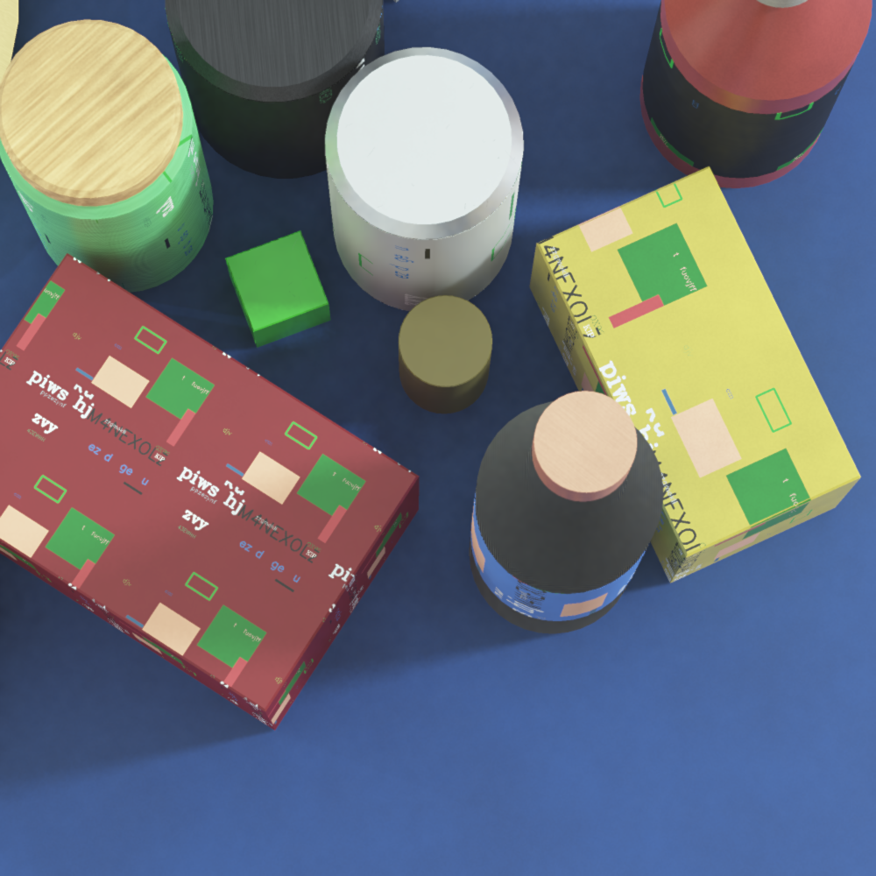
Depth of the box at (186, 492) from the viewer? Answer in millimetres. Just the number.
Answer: 1076
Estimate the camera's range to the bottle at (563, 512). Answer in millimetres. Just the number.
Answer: 961
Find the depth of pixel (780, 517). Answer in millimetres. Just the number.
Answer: 1093
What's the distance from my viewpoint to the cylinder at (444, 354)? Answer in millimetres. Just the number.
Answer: 1109
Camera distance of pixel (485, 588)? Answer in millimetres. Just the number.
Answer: 1119
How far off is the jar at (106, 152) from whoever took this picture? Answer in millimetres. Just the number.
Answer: 1034
